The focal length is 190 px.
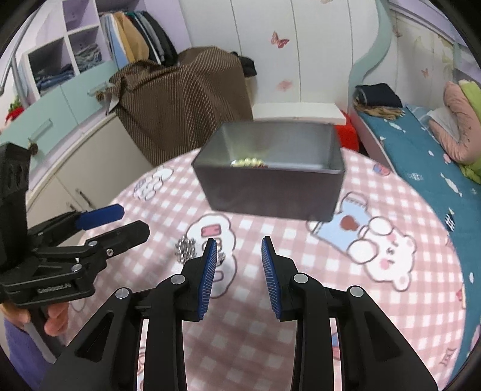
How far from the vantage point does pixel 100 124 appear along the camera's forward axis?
2.093 ft

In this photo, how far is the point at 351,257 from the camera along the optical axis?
0.492 feet

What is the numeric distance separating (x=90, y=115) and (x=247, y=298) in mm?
1014

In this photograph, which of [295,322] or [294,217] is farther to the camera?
[294,217]

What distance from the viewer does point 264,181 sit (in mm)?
165

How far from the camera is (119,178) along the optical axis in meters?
0.782

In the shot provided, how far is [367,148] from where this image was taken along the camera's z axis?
0.878 m

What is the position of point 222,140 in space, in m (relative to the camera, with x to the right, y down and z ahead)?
(-0.020, -0.078, 0.235)

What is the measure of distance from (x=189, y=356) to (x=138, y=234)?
0.117 metres

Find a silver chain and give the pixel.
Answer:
[187, 251]

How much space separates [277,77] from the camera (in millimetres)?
1134

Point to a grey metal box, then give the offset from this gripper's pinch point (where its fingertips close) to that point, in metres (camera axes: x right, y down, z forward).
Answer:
(271, 177), offset (0.028, -0.056, 0.030)

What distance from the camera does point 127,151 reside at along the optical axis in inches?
32.16

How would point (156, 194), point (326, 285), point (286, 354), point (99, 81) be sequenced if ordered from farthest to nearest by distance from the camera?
point (99, 81)
point (156, 194)
point (326, 285)
point (286, 354)

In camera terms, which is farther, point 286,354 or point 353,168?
point 353,168

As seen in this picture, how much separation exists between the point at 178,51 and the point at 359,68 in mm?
1320

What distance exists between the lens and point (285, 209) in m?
0.185

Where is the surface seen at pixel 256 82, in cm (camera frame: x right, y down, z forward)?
(14.3, -88.3, 119.6)
